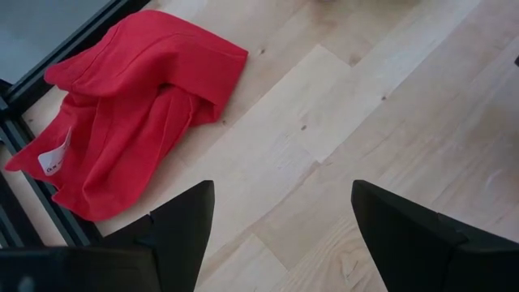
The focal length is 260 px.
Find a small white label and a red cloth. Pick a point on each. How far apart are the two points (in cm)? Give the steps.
Small white label: at (49, 158), depth ≈ 25.8 cm
Red cloth: at (150, 82), depth ≈ 25.9 cm
Difference in the image plane ≈ 12.6 cm
Depth difference = 25.9 − 25.8 = 0.1 cm
Distance = √(difference in the image plane² + depth difference²) = √(12.6² + 0.1²) = 12.6 cm
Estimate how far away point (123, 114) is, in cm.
26.9
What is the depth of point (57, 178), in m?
0.27
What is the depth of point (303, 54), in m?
0.29
